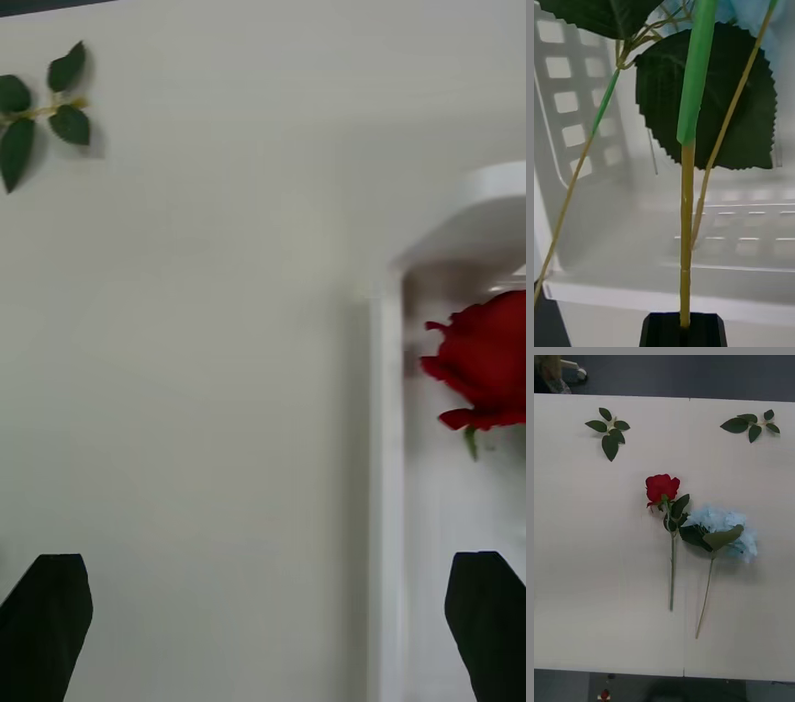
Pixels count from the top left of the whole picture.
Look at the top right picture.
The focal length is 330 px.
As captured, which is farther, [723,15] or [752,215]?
[752,215]

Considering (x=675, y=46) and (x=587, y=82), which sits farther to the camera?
(x=587, y=82)

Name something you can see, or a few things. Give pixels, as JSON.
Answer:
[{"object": "blue flower", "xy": [688, 224]}]

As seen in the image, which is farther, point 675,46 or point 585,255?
point 585,255

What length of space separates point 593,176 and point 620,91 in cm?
8.0

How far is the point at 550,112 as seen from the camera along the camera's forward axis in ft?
0.784

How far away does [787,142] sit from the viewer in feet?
0.821

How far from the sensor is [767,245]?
0.728 feet

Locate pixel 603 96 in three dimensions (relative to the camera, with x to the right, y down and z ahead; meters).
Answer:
(-0.053, -0.067, 0.287)

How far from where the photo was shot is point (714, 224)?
0.262 meters

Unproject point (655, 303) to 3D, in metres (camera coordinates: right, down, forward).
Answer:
(-0.006, 0.079, 0.207)

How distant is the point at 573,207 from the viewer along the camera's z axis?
9.98 inches

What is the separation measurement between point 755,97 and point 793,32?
0.079 meters

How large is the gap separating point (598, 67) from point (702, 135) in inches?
5.24

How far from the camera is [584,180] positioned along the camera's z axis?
26.5cm

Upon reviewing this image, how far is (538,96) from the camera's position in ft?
0.757

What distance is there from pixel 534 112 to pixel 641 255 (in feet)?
0.409

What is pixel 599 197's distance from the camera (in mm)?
277
